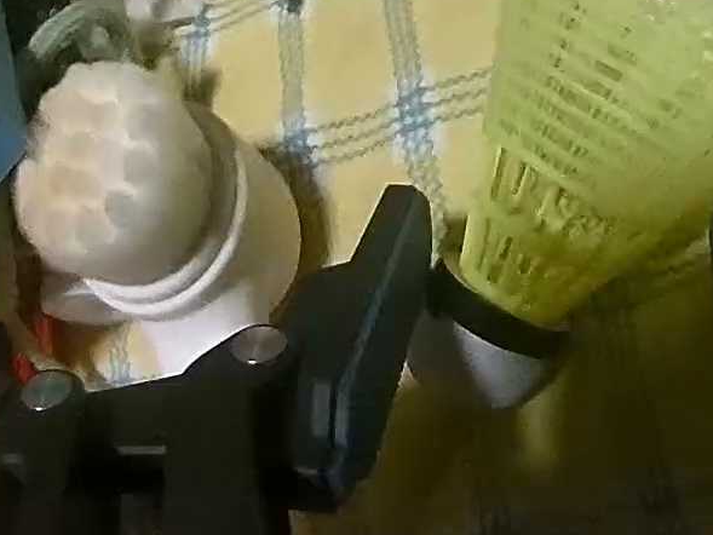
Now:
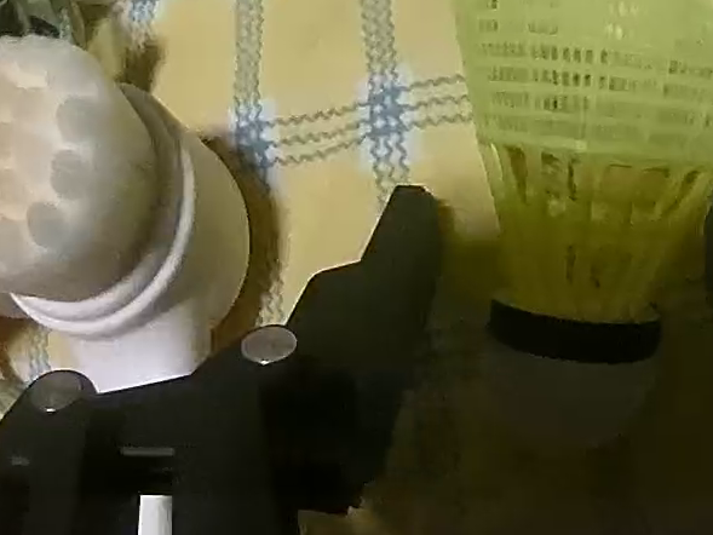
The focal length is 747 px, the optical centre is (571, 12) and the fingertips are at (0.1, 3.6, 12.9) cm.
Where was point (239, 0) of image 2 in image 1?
[280, 27]
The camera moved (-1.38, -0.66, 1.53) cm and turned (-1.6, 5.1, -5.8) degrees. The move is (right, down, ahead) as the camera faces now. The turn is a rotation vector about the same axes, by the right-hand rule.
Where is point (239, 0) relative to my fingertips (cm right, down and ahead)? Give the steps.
Match in image 1: (280, 27)
Lens distortion: too large to triangulate
Estimated depth ~ 15.1 cm
Right of the camera ~ -7.2 cm
Down from the camera ~ -0.3 cm
Offset = (right, down, depth) - fingertips = (-7.2, -0.3, 15.1) - (0.1, 3.6, 12.9) = (-7.3, -3.9, 2.2) cm
Between the fingers? no
